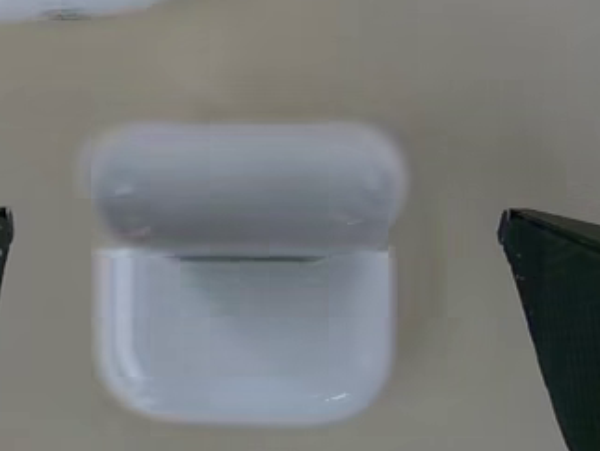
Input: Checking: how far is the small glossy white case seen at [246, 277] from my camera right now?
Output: Roughly 11.7 cm.
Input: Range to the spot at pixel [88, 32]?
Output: The depth is 12.3 cm.
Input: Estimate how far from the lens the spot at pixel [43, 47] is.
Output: 12.3 cm from the camera.
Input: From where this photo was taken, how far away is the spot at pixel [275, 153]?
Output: About 10.5 cm from the camera.
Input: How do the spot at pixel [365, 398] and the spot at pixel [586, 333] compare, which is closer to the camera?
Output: Looks like the spot at pixel [586, 333].
